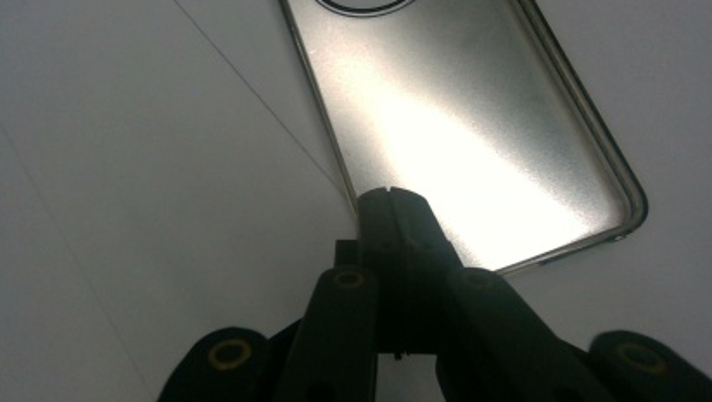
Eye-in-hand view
Estimate the distance that separates the case at (472, 140) and point (569, 64). In centimeters, please.
Answer:
4.2
What distance separates the case at (472, 140) from the camera? In centimeters, please.
Answer:
12.5
How far into the scene is point (375, 206), counting from the camera? In centimeters, please.
Answer:
9.4
Where along the depth axis is point (23, 26), counting from the camera? In centimeters, please.
Answer:
16.9
Point (569, 64) — depth? In centimeters, please.
Answer:
12.6
